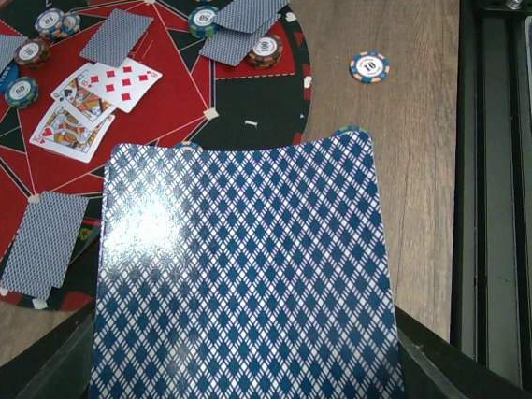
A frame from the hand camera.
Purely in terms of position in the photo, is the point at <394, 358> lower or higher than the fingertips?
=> Lower
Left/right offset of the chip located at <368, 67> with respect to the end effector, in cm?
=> Right: 13.9 cm
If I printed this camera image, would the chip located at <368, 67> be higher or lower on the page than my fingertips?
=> Higher
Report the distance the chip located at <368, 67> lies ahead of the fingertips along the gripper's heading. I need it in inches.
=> 12.9 in
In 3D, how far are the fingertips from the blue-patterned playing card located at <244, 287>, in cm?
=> 2.6 cm
